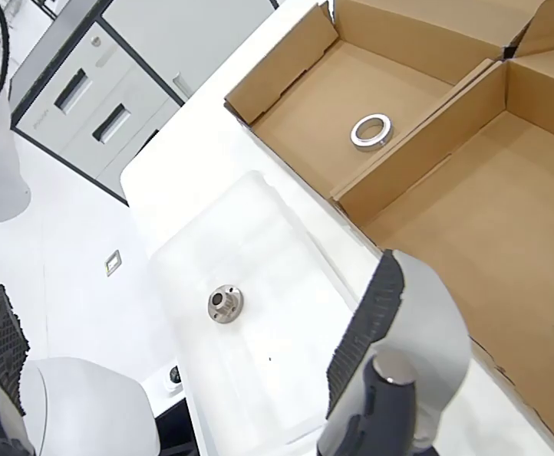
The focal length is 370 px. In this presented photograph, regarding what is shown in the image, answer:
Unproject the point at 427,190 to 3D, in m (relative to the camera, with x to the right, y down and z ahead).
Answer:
(0.164, -0.041, 0.457)

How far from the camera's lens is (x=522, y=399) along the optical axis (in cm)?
30.8

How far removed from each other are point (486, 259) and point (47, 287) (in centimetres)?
292.9

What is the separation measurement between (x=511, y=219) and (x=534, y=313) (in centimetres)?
9.6

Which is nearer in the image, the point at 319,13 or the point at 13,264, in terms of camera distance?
the point at 319,13

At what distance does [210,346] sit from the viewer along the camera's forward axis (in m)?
0.492

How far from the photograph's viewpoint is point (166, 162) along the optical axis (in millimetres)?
796

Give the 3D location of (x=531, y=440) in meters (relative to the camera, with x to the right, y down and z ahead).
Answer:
(0.202, 0.168, 0.306)

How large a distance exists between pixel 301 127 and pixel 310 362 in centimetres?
36.2

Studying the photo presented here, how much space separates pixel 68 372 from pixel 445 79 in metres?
0.630

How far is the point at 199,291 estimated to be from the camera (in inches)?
21.73

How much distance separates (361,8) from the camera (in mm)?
584

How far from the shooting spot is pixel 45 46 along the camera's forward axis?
0.944 m

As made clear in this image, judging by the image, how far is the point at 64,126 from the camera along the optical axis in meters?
0.942

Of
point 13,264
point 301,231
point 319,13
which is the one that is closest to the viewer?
point 301,231

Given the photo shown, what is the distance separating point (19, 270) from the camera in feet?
9.545

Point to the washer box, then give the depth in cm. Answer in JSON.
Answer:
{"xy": [301, 96], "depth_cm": 64.4}

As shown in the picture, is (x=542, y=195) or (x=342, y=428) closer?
(x=342, y=428)
